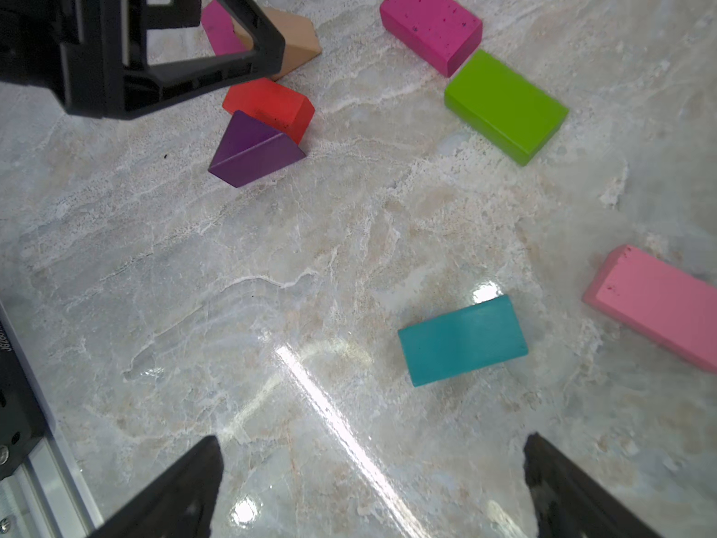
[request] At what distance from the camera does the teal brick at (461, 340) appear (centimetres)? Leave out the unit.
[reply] 16.2
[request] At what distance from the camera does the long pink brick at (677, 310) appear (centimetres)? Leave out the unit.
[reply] 14.1
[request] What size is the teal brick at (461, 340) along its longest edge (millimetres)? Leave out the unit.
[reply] 61
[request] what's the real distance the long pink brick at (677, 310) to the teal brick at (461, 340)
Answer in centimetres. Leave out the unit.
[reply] 9.7
